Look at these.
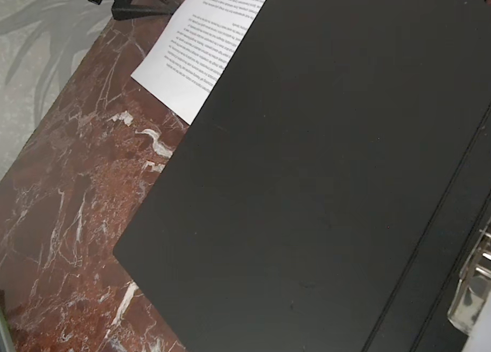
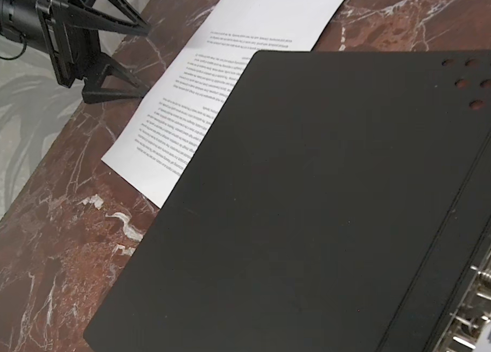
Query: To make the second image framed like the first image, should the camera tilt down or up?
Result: down
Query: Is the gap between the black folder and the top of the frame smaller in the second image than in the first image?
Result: no
